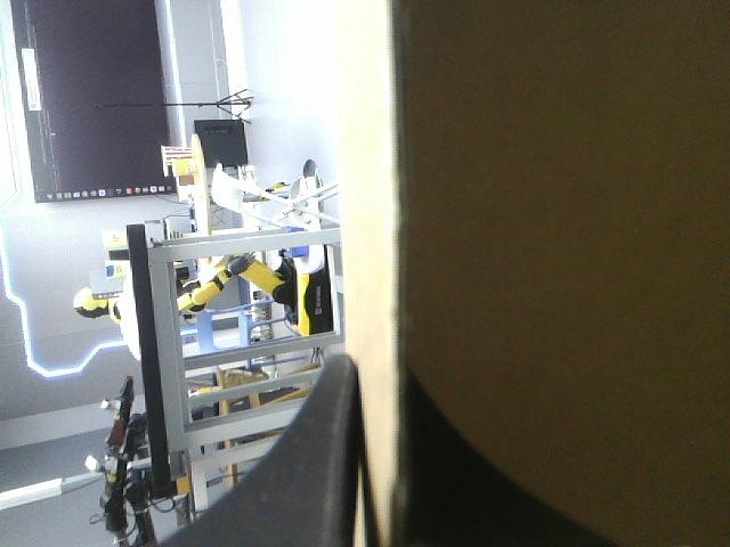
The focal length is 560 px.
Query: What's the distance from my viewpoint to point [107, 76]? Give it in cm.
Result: 395.6cm
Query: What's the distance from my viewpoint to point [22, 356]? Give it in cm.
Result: 408.7cm
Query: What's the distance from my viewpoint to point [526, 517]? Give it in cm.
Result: 6.2cm
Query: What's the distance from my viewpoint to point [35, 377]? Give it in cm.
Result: 413.5cm
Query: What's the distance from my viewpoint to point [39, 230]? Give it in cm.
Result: 399.5cm
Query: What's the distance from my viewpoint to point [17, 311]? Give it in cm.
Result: 402.1cm
